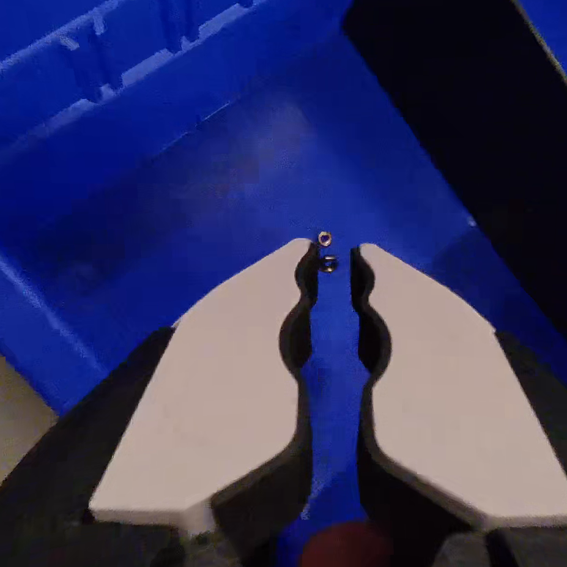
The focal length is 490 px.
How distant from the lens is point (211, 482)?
0.227 ft

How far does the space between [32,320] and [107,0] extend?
71 mm

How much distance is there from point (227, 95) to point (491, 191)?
102 mm

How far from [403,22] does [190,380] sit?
0.447 feet

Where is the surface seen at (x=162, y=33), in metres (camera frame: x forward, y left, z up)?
(0.120, 0.028, 0.059)

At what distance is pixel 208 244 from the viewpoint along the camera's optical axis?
0.589ft

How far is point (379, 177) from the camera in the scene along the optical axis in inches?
7.57

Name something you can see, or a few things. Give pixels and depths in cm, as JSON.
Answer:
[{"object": "black divider", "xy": [542, 147], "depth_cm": 14.2}]

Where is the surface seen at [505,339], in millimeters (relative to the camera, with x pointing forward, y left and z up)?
(90, -43, -10)

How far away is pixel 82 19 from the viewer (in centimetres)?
9.9

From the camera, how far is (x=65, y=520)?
6.7 cm

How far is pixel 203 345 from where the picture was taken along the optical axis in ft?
0.31

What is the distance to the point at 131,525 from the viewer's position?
0.216 ft

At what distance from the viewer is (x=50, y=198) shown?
15.1cm
